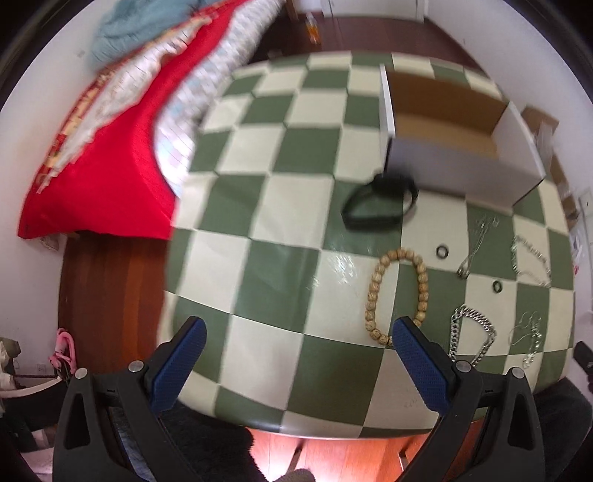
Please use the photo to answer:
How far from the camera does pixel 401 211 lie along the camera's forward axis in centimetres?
21.2

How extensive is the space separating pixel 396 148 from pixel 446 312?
0.157 meters

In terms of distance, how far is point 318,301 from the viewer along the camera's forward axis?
0.207 meters

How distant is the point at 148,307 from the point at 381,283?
90.9 centimetres

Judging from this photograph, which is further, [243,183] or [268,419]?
[243,183]

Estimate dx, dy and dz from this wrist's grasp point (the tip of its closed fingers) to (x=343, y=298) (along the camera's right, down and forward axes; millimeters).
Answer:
(42, 9, 72)

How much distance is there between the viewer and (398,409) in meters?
0.162

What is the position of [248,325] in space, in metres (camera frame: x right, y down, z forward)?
(-0.049, 0.074, 0.214)

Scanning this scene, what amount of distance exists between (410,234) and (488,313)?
0.122m

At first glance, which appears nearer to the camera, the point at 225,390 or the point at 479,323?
the point at 479,323

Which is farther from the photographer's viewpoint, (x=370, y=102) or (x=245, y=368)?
(x=370, y=102)

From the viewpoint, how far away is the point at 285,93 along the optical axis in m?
0.292

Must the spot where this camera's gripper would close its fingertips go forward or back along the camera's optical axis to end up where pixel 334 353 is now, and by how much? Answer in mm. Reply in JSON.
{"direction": "forward", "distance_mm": 61}

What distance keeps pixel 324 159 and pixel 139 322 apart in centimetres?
95.3

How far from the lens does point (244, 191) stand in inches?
10.04

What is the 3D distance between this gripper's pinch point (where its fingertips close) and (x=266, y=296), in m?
0.093

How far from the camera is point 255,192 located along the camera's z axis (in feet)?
0.825

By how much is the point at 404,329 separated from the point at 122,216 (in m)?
0.658

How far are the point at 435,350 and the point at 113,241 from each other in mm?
1319

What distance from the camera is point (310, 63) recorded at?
0.308 metres

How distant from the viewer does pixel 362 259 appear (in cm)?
20.9

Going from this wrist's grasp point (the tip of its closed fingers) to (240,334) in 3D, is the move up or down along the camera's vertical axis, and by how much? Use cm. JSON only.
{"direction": "down", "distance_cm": 4.9}

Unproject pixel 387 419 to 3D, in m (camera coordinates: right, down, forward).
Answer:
(0.085, 0.161, 0.161)

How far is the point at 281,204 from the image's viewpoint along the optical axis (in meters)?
0.240

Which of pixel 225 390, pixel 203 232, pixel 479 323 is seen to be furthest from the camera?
pixel 203 232

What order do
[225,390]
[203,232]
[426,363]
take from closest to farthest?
[426,363]
[225,390]
[203,232]

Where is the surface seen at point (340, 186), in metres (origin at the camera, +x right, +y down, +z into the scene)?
(0.045, -0.068, 0.232)
